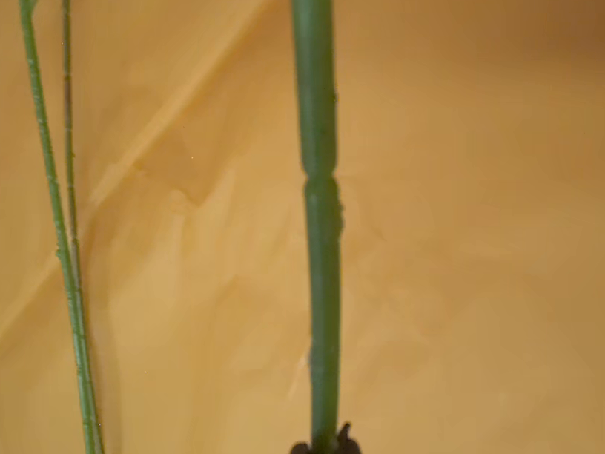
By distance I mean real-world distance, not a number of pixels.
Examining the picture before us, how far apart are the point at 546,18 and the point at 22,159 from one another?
0.282 metres

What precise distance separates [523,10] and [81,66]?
21.8cm

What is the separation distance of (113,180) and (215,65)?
8.5 cm

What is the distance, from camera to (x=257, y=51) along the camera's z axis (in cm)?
21.8

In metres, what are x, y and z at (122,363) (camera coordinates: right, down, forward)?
(-0.098, 0.069, 0.287)

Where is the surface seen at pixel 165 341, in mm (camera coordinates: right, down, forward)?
(-71, 55, 271)

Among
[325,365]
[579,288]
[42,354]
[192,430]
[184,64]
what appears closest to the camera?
[325,365]

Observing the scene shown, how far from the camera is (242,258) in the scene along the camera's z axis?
24.0cm

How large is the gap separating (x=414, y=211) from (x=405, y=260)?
19mm

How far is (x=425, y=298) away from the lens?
20.6 cm

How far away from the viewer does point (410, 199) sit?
0.201 metres

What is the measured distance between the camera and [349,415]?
0.232 meters

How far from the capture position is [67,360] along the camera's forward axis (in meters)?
0.307

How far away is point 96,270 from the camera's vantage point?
11.18 inches

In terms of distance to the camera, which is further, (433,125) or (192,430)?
(192,430)

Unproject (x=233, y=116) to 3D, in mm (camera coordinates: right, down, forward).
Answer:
(-31, -48, 228)

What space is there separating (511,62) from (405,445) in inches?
6.05

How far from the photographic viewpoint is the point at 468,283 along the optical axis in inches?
7.76

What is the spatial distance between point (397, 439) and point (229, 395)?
86 millimetres

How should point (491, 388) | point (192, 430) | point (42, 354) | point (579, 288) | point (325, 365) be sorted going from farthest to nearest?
point (42, 354), point (192, 430), point (491, 388), point (579, 288), point (325, 365)

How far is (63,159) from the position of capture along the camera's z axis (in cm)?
28.2

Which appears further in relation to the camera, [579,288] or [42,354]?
[42,354]

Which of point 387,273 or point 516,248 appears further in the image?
point 387,273
